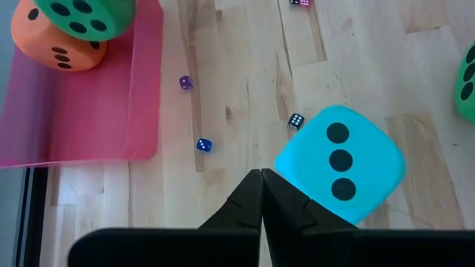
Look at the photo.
(1) A person stands opposite the camera, facing it. Is 'reach right from the bright green die at (x=93, y=19)' the right advice for getting the teal die at (x=340, y=159)?
Solution: no
(2) Would an on-camera flash light the orange die at (x=70, y=54) less strongly than the teal die at (x=340, y=159)?
Solution: yes
(3) If the orange die at (x=70, y=54) were turned to face the teal die at (x=340, y=159), would it be facing to the right or left in the photo?
Solution: right
(4) After applying np.flipud to the image, which would appear higher, the teal die at (x=340, y=159) or the bright green die at (x=93, y=19)?
Solution: the teal die
(5) Which side of the image, right or left, is nearer to the orange die at (x=70, y=54)?
Solution: left
(6) If this photo were placed immediately to the right of another photo, would the bright green die at (x=93, y=19) be closer to the join than to this photo's outer edge?
Solution: yes
